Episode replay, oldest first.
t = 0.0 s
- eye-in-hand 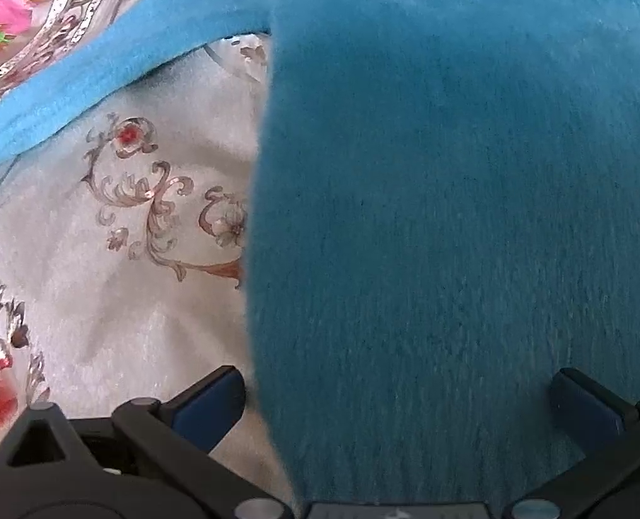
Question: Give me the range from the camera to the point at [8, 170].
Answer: 264 mm or so.

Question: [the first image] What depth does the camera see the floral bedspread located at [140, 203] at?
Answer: It's roughly 204 mm from the lens.

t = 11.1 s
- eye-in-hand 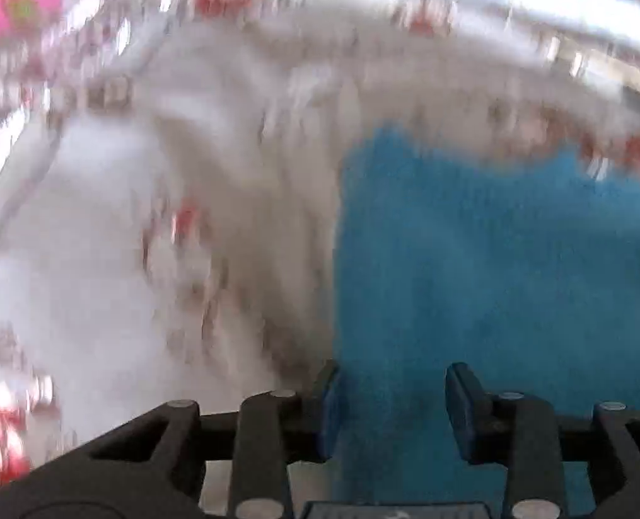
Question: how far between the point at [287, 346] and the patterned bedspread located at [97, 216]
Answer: Best guess: 135 mm.

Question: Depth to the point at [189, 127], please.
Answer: Around 309 mm.

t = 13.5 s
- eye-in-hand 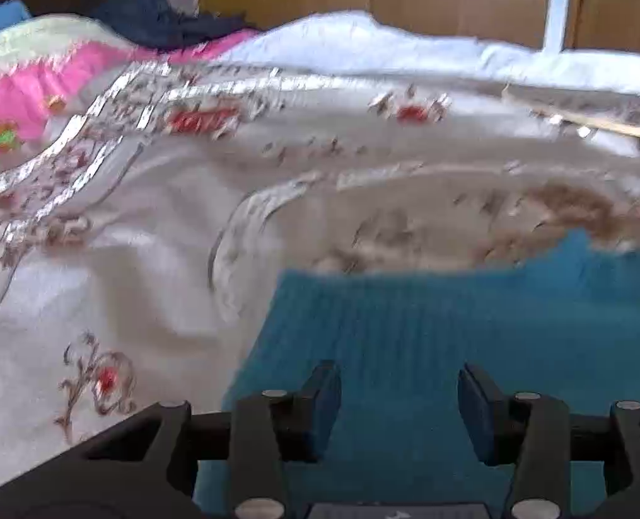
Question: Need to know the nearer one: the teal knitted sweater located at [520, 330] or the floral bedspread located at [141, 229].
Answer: The teal knitted sweater is nearer the lens.

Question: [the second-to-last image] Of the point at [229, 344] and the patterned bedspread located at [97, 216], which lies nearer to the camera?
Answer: The point at [229, 344] is in front.

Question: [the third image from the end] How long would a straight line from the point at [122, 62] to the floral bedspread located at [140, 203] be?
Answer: They're about 112 mm apart.

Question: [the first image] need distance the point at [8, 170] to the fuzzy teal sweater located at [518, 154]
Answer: Just about 307 mm.

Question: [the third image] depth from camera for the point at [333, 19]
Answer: 896 mm or so.

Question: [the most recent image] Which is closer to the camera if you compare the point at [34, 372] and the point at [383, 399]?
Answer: The point at [383, 399], by the look of it.

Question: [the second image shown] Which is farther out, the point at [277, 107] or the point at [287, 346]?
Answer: The point at [277, 107] is deeper.

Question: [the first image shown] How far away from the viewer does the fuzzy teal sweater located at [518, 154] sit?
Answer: That's 156 mm.

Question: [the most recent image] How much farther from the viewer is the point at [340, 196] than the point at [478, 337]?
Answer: About 142 mm.

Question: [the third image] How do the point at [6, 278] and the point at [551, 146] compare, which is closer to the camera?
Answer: I'd say the point at [6, 278].

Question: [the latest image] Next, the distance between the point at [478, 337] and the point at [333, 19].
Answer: roughly 879 mm

